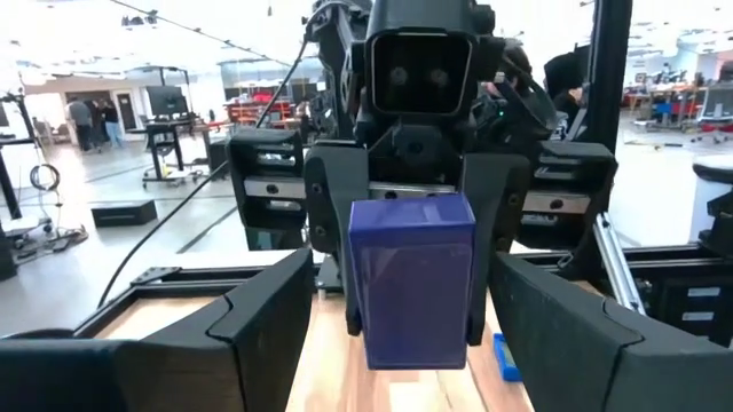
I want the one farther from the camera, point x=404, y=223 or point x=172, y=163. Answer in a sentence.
Comparing point x=172, y=163 and point x=404, y=223, the more distant object is point x=172, y=163.
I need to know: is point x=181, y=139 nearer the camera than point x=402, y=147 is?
nope
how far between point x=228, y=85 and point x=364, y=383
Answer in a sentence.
The distance from point x=228, y=85 to point x=364, y=383 is 496.1 centimeters.
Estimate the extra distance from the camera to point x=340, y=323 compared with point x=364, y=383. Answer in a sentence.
In this image, point x=340, y=323 is behind point x=364, y=383 by roughly 11.5 centimeters.
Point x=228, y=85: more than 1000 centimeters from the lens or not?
nope
